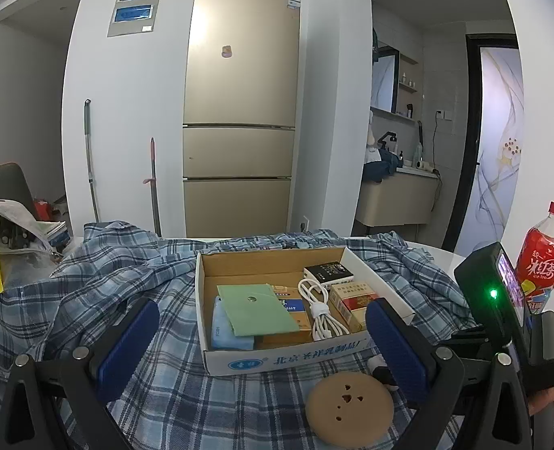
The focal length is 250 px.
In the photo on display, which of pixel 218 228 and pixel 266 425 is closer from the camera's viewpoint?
pixel 266 425

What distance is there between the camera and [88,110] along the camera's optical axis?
1.14 m

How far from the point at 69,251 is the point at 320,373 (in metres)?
0.48

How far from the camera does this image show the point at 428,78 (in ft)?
5.61

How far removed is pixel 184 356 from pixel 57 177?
3.87 metres

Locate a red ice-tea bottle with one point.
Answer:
(542, 261)

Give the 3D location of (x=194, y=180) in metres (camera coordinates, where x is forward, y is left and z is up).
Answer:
(1.090, 0.378, 0.207)

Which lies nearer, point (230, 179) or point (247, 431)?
point (247, 431)

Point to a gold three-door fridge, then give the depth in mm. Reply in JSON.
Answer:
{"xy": [241, 108], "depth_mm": 1027}

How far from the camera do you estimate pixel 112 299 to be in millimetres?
242

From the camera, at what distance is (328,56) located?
122.1cm

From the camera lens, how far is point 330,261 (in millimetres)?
411

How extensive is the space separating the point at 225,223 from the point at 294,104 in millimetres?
678

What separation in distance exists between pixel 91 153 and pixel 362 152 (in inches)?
68.41

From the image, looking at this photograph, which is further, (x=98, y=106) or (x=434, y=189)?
(x=434, y=189)

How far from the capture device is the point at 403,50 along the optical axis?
5.280 feet

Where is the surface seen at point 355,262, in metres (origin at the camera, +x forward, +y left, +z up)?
(0.379, -0.126, -0.060)

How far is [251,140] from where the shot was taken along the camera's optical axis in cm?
109.9

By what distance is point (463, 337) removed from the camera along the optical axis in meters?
0.18
